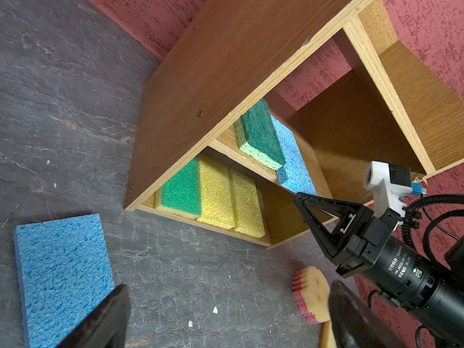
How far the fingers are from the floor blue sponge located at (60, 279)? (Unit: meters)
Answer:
0.220 meters
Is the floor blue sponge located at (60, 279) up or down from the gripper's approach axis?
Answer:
down
